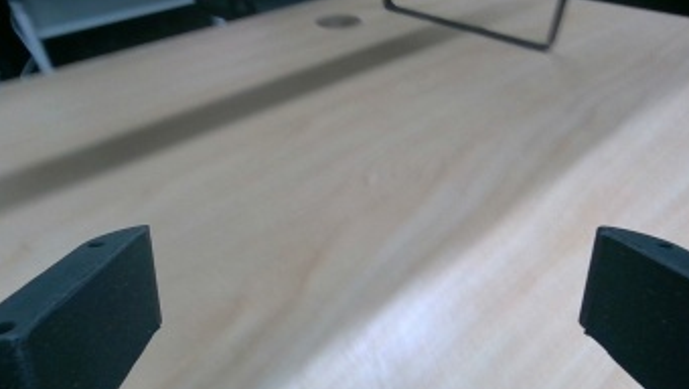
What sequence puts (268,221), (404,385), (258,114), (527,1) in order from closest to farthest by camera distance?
(404,385) < (268,221) < (258,114) < (527,1)

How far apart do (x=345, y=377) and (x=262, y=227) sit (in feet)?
0.272

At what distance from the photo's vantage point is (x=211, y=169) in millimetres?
239

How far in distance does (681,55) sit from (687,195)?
0.210 metres

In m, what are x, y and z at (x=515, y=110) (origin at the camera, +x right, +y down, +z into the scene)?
(0.110, -0.054, 0.289)

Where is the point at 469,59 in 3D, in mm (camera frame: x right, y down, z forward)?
(100, -108, 360)

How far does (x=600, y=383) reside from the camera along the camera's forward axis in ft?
0.454

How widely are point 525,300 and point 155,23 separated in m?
2.364

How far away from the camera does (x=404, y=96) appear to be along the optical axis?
309 mm

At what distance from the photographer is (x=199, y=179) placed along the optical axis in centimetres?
23.2

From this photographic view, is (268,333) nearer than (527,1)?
Yes

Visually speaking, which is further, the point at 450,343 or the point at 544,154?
the point at 544,154

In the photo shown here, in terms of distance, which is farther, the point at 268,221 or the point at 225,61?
the point at 225,61

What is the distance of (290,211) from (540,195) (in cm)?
12.1

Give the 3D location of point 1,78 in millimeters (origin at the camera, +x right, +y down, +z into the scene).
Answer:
(-1445, -490, 1803)

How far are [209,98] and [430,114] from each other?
0.155m

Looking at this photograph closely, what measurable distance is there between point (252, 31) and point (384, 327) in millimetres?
361

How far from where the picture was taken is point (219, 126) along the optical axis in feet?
0.913

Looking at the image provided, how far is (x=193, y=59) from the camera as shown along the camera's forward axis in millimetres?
376

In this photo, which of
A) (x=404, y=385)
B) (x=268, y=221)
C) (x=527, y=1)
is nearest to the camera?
(x=404, y=385)

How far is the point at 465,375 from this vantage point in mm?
142

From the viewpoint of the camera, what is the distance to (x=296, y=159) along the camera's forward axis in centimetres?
24.7

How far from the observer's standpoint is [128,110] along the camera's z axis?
0.983 ft
